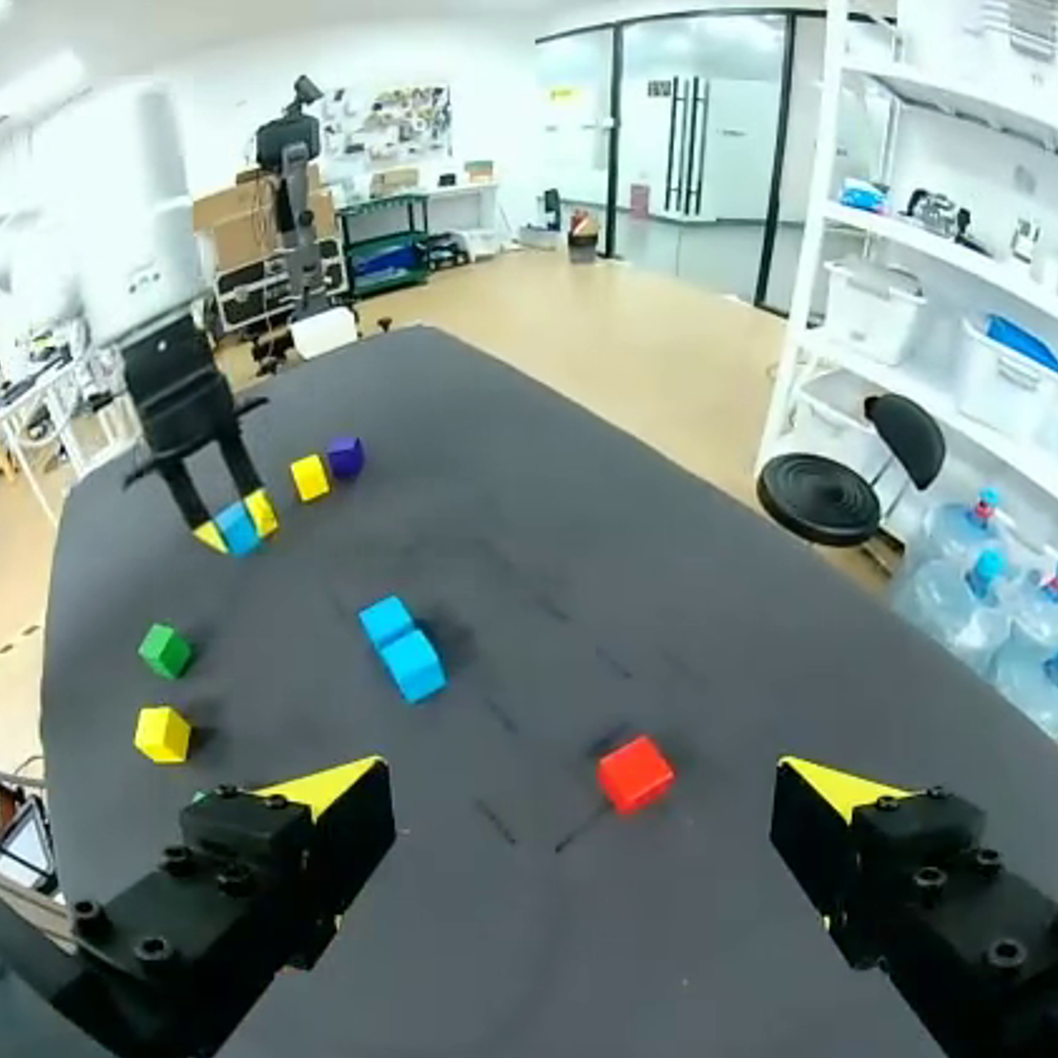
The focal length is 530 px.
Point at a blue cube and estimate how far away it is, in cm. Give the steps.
Location: (410, 659)
Edge pixels: (400, 640), (431, 695)
Size in the image = sqrt((431 - 400)^2 + (695 - 640)^2) = 63 px
Actual size ≈ 4.1 cm
Distance = focal length * actual size / size in the image = 530 * 4.1 / 63 = 34.5 cm
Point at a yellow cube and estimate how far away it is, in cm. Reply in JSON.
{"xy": [164, 730], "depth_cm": 26.0}
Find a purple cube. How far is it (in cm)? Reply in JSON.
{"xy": [348, 458], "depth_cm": 49.0}
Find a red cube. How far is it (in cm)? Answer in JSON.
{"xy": [632, 775], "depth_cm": 27.6}
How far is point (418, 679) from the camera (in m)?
0.32
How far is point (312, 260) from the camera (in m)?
2.10
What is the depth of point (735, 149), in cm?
240.5
